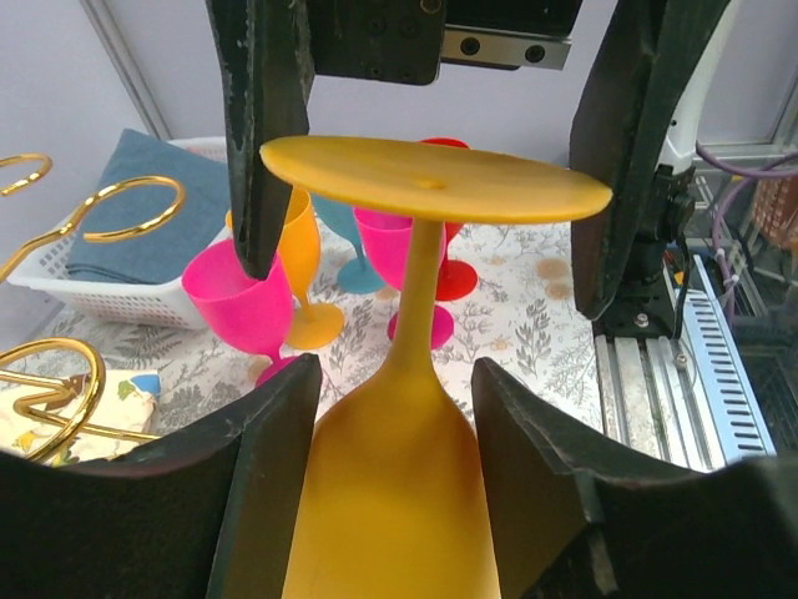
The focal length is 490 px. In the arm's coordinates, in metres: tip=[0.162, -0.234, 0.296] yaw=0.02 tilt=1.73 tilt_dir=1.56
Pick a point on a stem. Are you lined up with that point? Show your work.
Stem: pixel (412, 355)
Spot straight below the gripper: (389, 366)
Error right in the picture ≈ 0.010 m
Error up in the picture ≈ -0.016 m, ignoring height (the point only appears above the landing spot because of the viewpoint)
Picture right, in the arm's axes = (cos(yaw), sin(yaw)) = (cos(0.02), sin(0.02)) = (1.000, 0.020)
Picture up, in the arm's axes = (-sin(yaw), cos(yaw)) = (-0.020, 1.000)
Move = error right * picture right + error up * picture up = 0.010 * (1.000, 0.020) + (-0.016) * (-0.020, 1.000) = (0.010, -0.016) m
Target = tip + move = (0.162, -0.234) + (0.010, -0.016) = (0.172, -0.250) m
Length of the move = sqrt(0.010^2 + (-0.016)^2) = 0.019 m
Lined up (within 0.02 m)? 0.019 < 0.02, so yes
